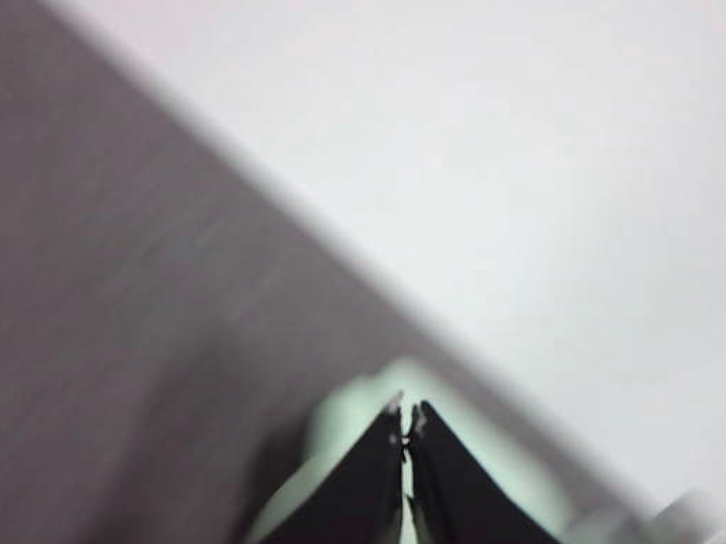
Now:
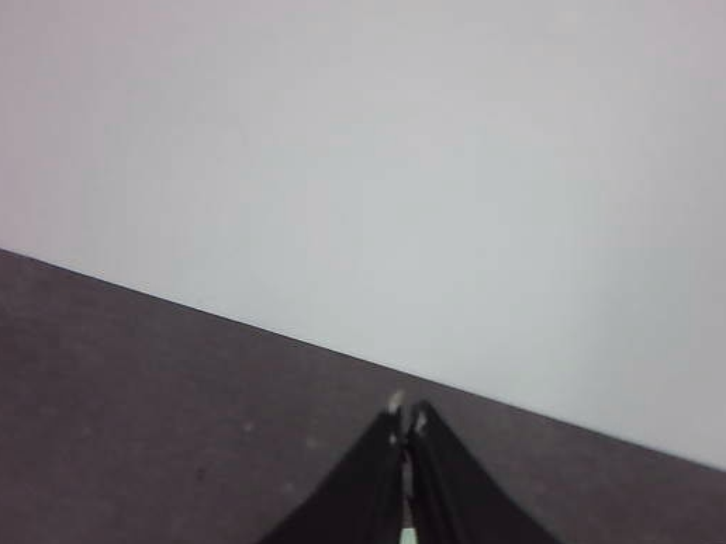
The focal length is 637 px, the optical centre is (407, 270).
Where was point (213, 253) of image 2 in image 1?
[205, 58]
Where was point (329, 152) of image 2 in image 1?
[379, 2]
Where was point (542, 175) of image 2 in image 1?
[573, 122]
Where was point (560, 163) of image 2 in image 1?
[594, 118]
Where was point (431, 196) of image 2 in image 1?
[460, 96]
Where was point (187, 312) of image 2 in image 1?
[149, 112]
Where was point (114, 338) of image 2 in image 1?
[67, 90]
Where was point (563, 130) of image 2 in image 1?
[611, 84]
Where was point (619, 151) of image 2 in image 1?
[651, 129]
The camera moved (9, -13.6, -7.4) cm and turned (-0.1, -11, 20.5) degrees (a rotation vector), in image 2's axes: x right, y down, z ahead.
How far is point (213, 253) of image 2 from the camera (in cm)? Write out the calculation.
Same point in image 1: (205, 58)
Lens distortion: small
Without the rotation = (205, 58) rotated by (0.1, 11, -20.5) degrees = (273, 126)
Shift in y = 126 - 253 = -127 px
Pixels from centre = 126 - 270 = -144 px
Depth = (focal length * move down - pixels from centre * move ahead) / shift = (637 * (-13.6) - (-144) * (-7.4)) / (-127) = (-8663.2 - 1065.6) / (-127) = -9728.8 / (-127) = 76.6 cm
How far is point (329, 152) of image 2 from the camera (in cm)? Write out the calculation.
Same point in image 1: (379, 2)
Lens distortion: small
Without the rotation = (379, 2) rotated by (0.1, 11, -20.5) degrees = (407, 7)
Shift in y = 7 - 152 = -145 px
Pixels from centre = 7 - 270 = -263 px
Depth = (focal length * move down - pixels from centre * move ahead) / shift = (637 * (-13.6) - (-263) * (-7.4)) / (-145) = (-8663.2 - 1946.2) / (-145) = -10609.4 / (-145) = 73.2 cm
